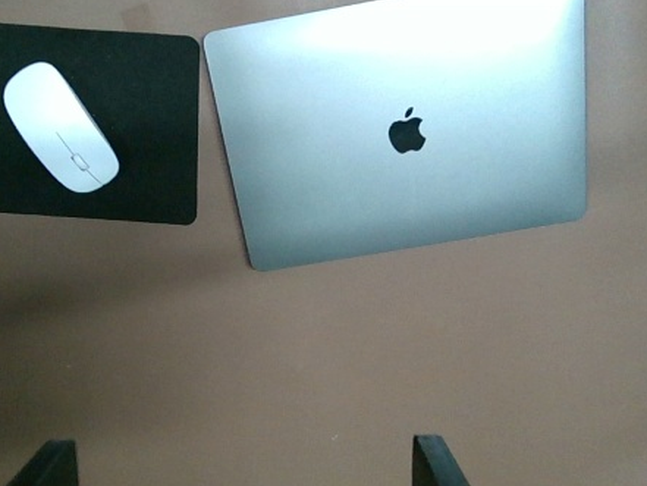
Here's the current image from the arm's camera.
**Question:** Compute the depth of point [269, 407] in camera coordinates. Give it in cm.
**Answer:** Close to 57.6 cm.

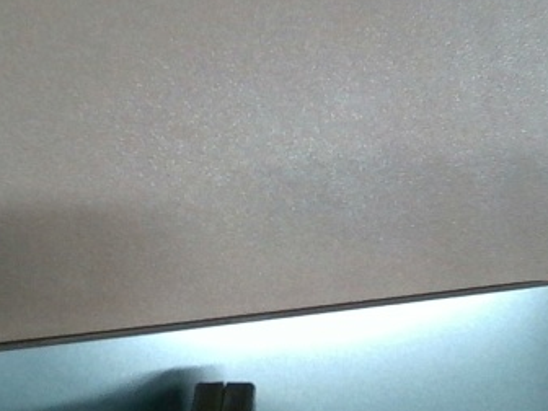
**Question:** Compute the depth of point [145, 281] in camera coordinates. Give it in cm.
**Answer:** Close to 18.7 cm.

